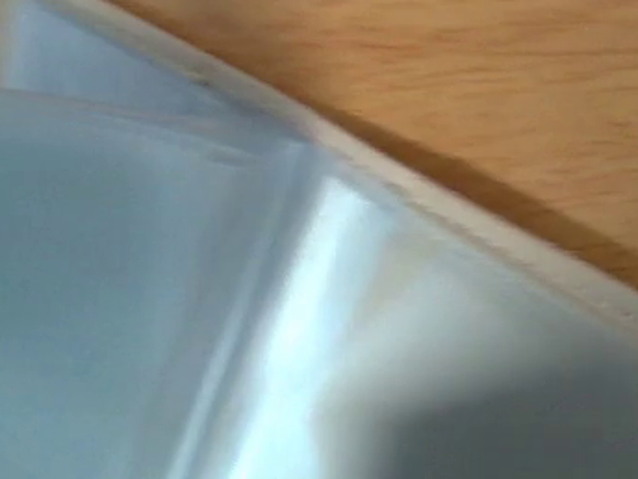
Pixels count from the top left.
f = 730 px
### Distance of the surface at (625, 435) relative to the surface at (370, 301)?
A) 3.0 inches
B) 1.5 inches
B

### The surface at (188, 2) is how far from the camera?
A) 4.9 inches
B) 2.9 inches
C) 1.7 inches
A

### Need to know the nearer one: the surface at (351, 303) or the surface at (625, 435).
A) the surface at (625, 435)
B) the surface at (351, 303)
A

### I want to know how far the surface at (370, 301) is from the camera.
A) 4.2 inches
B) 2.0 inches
A

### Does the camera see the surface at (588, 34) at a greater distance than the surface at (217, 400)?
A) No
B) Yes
A

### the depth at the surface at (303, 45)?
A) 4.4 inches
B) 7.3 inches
A

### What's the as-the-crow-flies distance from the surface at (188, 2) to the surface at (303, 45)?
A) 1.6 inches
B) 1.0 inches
B

